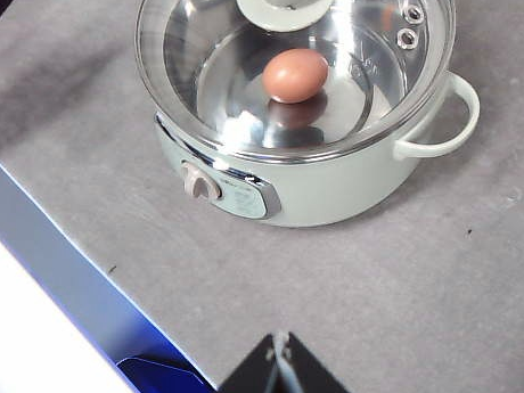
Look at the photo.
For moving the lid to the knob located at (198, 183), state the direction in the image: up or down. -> Down.
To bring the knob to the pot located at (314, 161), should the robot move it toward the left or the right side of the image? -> Right.
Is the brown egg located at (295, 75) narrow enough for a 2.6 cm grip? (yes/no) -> No.
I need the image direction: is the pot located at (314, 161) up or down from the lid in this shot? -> Down.
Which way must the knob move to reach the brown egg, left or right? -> Right.
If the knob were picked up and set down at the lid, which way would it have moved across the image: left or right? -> Right.
